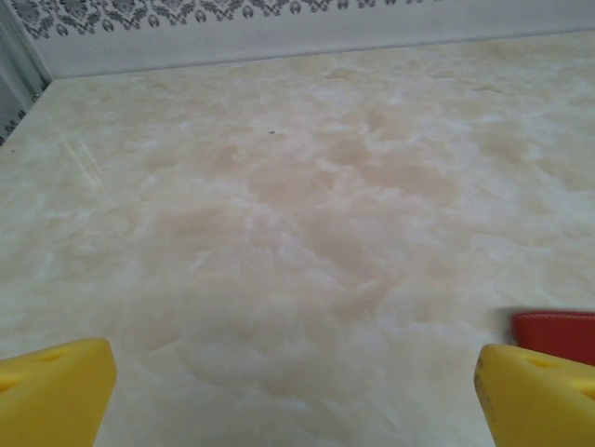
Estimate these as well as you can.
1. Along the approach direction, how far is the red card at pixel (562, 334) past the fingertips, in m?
Approx. 0.080 meters.
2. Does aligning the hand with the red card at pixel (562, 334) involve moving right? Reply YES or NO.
YES.
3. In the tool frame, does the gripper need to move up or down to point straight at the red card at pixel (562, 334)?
Down.
